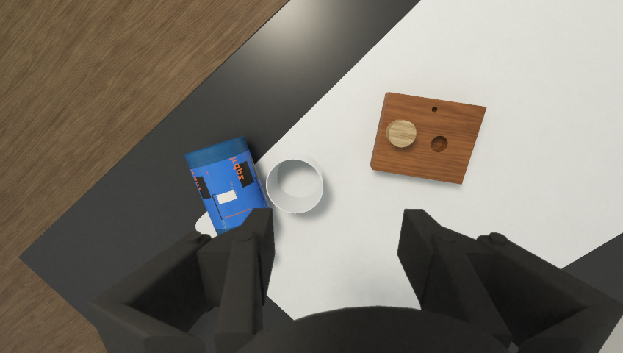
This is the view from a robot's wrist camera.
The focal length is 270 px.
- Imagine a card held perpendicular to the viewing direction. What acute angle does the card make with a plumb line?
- 73 deg.
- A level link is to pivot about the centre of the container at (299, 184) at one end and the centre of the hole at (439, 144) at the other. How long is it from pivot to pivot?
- 155 mm.
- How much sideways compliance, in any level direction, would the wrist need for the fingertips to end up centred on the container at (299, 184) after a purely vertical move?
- 56 mm.
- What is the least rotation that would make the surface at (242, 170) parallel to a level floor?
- 57 deg.
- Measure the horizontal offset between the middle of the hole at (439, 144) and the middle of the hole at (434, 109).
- 36 mm.
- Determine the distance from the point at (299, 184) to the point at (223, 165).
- 95 mm.
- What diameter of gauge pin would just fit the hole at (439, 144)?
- 17 mm.
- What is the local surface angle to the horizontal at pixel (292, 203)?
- 86 deg.
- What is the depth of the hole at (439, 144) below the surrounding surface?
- 13 mm.
